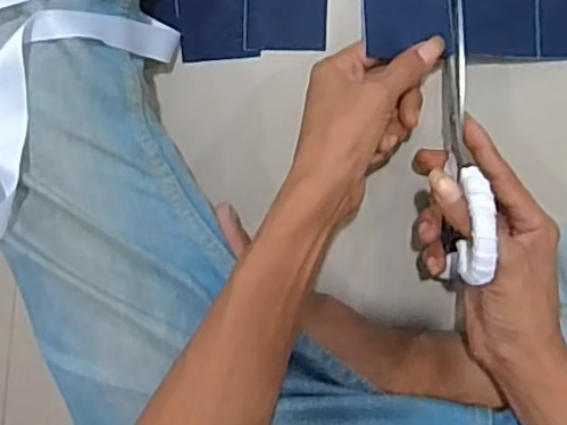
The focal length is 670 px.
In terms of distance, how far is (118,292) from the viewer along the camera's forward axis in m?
0.419

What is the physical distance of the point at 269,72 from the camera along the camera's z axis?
0.482 meters

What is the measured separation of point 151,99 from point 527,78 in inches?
10.59

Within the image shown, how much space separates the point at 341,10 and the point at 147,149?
168mm

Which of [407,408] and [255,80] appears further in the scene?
[255,80]

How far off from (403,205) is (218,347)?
183mm

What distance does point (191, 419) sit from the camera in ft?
1.211

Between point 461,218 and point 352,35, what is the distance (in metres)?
0.153

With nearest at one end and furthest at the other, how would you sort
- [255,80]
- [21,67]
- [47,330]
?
[21,67] < [47,330] < [255,80]

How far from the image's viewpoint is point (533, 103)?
47.4 centimetres

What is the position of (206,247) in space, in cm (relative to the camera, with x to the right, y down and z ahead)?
(-5.0, 2.2, 43.5)

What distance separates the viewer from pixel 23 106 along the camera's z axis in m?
0.387

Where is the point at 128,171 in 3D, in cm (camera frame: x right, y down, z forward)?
(-9.7, -2.7, 41.9)

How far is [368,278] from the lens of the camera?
505mm

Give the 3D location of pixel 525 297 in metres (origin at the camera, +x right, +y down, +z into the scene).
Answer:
(0.141, 0.049, 0.402)

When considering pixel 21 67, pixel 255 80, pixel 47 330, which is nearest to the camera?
pixel 21 67

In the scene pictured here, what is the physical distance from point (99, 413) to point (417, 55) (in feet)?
1.004

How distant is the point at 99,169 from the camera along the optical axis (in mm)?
409

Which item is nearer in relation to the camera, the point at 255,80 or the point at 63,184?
the point at 63,184

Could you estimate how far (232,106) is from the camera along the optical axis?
0.493 m

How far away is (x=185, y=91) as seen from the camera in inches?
19.45

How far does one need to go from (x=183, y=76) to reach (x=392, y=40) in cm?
15.4

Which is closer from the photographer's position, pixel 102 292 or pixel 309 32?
pixel 102 292
